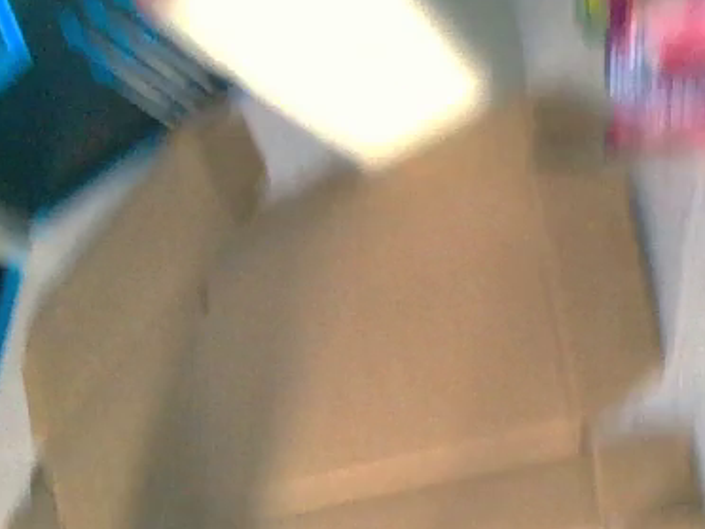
Query: How much more remote from the camera is the point at [186, 218] than the point at [630, 236]? Tell me briefly.
Result: By about 30.2 centimetres.
Query: What's the depth of the point at [330, 482] in this frame? Tell me briefly.
Result: 45.5 centimetres.
Query: Work out how far the point at [241, 311] is from the camera's viewpoint. Tell me briefly.
Result: About 59.0 centimetres.
Query: Which has the larger depth value, the point at [355, 177] or the point at [436, 80]? Tell me briefly.
Result: The point at [355, 177], I'd say.
Query: how far between the point at [241, 311] and the point at [630, 236]
Tell me briefly.
Result: They're about 31.7 centimetres apart.
